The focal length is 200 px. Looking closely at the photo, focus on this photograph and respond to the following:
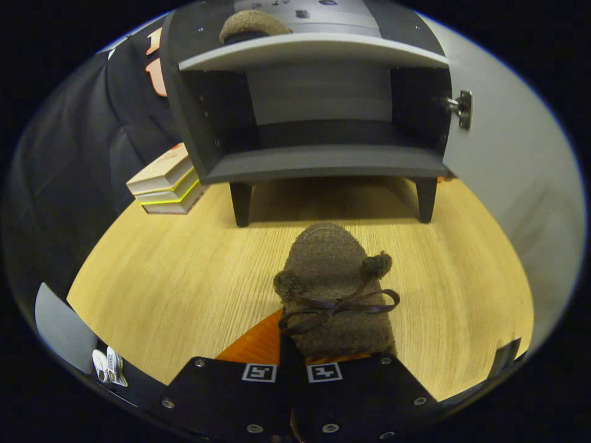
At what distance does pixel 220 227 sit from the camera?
0.35 metres

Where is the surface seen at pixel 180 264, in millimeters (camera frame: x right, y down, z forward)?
(-195, 83, 297)

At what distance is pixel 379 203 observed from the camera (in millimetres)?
342

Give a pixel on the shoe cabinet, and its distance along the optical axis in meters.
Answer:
(319, 162), 0.255 meters

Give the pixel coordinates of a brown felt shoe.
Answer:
(335, 288)

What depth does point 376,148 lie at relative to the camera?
0.926ft

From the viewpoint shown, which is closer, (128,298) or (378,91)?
(128,298)

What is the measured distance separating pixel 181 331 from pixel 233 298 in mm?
100

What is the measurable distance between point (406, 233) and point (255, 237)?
9.51 inches

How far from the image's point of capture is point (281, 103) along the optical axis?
0.42 m

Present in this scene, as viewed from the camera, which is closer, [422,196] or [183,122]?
[183,122]

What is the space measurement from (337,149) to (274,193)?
0.554 feet

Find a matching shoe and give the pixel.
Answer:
(252, 26)

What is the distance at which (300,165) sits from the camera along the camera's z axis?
0.25m

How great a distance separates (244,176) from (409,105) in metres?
0.36

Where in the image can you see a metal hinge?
(461, 109)

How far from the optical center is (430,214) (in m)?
0.28

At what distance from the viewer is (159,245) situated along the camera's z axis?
0.34 meters

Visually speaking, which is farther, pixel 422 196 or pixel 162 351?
pixel 422 196

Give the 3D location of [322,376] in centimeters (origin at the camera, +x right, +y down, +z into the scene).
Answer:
(1.1, 7.2, 5.8)

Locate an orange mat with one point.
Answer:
[257, 344]

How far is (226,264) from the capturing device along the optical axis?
28.7 cm
